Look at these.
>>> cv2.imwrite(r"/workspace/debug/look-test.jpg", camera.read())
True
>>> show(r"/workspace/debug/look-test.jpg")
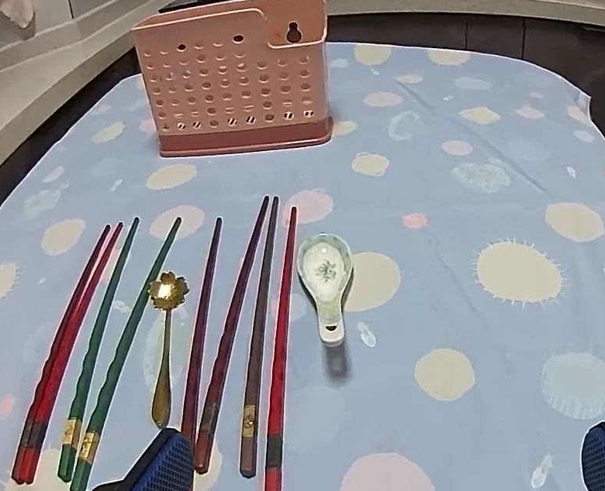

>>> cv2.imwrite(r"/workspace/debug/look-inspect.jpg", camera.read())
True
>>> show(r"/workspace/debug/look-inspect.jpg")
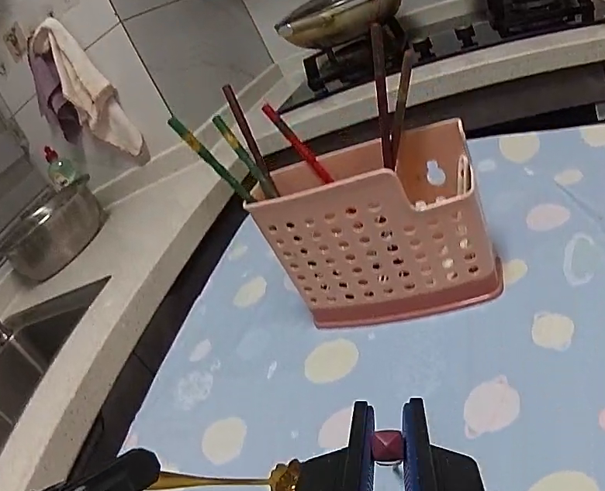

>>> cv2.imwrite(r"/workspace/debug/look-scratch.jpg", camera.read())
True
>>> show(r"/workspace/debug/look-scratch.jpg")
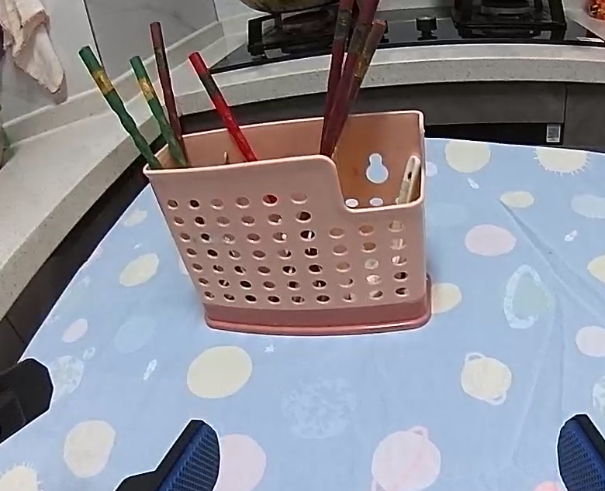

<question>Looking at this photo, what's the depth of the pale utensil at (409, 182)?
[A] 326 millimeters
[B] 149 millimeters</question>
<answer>[A]</answer>
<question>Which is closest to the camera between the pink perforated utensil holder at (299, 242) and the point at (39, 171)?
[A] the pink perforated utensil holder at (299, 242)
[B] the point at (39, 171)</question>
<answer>[A]</answer>
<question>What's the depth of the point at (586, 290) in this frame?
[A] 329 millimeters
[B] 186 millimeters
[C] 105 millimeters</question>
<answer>[A]</answer>
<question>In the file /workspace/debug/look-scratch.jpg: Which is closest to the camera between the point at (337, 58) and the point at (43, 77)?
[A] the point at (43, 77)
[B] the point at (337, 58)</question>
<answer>[B]</answer>
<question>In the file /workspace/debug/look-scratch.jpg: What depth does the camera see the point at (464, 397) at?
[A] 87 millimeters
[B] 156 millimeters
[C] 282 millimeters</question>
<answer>[C]</answer>
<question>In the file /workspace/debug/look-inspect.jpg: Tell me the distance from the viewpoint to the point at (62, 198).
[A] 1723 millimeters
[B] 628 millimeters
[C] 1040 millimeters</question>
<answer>[C]</answer>
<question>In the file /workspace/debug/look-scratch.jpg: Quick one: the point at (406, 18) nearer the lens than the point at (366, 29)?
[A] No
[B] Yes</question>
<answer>[A]</answer>
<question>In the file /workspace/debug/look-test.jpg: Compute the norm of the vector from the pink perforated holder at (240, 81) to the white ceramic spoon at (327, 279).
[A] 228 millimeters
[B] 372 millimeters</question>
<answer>[A]</answer>
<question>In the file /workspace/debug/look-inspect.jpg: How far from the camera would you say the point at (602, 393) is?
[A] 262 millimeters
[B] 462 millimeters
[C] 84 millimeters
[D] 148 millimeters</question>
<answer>[A]</answer>
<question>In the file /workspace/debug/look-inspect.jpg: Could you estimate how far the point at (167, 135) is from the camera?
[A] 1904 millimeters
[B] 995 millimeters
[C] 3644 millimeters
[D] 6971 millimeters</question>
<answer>[B]</answer>
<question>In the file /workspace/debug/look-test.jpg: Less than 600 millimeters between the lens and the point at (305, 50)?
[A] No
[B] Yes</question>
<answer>[B]</answer>
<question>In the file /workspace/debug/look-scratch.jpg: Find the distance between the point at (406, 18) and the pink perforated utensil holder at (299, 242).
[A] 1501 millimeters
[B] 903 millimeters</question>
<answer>[B]</answer>
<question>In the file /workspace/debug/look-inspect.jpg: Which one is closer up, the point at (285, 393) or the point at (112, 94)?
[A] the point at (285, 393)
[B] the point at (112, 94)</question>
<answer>[A]</answer>
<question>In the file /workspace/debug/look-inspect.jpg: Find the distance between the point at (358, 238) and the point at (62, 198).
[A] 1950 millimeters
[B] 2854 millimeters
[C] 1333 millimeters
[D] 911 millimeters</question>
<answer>[D]</answer>
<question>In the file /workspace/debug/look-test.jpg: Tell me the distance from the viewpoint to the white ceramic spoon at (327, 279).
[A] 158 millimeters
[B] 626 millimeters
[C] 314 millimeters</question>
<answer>[C]</answer>
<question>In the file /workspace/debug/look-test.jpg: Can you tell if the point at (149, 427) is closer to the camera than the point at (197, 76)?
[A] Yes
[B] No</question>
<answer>[A]</answer>
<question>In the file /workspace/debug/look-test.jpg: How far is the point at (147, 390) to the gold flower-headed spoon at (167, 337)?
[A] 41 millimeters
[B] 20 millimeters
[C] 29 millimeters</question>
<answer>[A]</answer>
